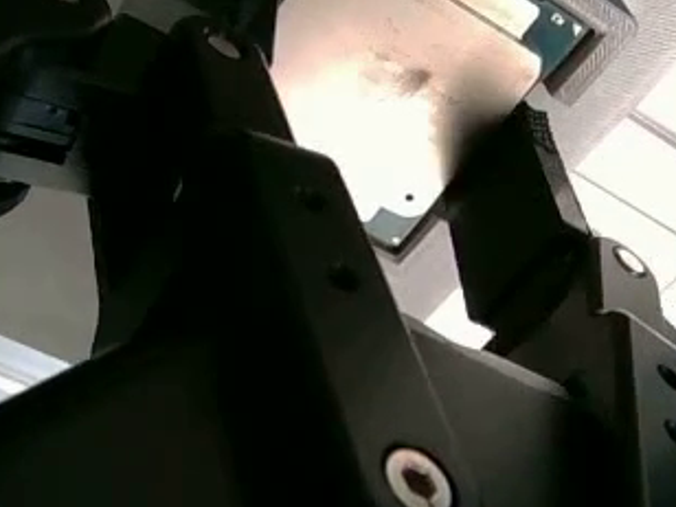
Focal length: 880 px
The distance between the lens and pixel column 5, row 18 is 98 mm.
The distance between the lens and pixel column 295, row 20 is 133 mm.
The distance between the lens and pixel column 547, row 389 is 101 mm.
